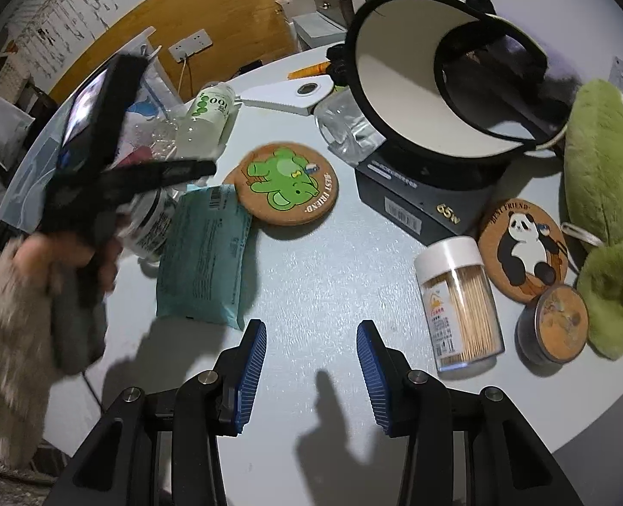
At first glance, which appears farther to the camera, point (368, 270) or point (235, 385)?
point (368, 270)

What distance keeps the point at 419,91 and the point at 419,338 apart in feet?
0.652

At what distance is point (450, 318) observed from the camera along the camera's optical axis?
0.143 metres

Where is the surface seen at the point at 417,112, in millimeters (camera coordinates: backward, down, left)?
(-173, -109, -82)

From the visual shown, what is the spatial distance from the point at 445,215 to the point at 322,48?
1.532 feet

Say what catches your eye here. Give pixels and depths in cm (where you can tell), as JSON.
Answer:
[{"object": "green elephant coaster", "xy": [288, 184], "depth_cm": 24.3}, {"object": "clear bottle", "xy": [211, 111]}, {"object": "teal tissue packet", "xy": [205, 257], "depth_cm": 22.5}, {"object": "toothpick jar", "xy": [460, 304], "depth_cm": 14.0}, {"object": "white table", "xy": [331, 265], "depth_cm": 21.9}, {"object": "clear plastic container", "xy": [26, 179]}]

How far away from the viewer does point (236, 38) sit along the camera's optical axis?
752 mm

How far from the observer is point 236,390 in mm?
71

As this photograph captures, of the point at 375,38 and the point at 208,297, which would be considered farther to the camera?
the point at 208,297

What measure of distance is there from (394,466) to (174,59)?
50.22 inches

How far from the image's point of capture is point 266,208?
23.4 cm

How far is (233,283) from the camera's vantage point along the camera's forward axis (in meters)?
0.221

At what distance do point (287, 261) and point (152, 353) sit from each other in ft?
0.586

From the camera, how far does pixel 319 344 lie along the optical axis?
0.637ft

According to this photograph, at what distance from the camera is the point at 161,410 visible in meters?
0.061

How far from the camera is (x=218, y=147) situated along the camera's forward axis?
332 mm

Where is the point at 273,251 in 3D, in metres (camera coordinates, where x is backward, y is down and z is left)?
(-0.241, -0.001, 0.034)

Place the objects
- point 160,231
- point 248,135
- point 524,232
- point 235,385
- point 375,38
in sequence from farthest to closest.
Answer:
point 248,135
point 160,231
point 524,232
point 375,38
point 235,385
